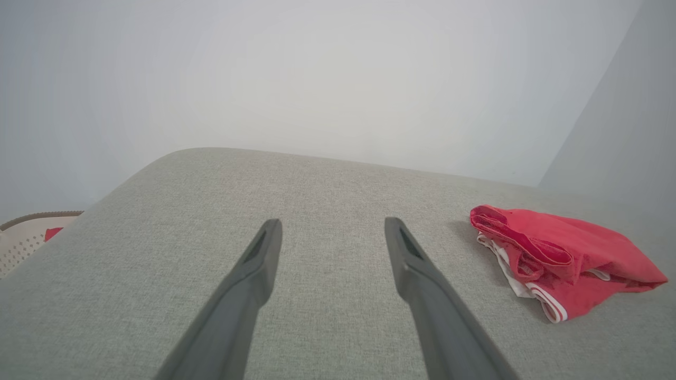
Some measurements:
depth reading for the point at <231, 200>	35.3 centimetres
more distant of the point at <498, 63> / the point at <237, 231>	The point at <498, 63>
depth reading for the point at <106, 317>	20.0 centimetres
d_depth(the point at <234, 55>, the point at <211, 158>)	13.5 centimetres
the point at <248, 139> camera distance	71.4 centimetres
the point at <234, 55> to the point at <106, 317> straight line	58.0 centimetres
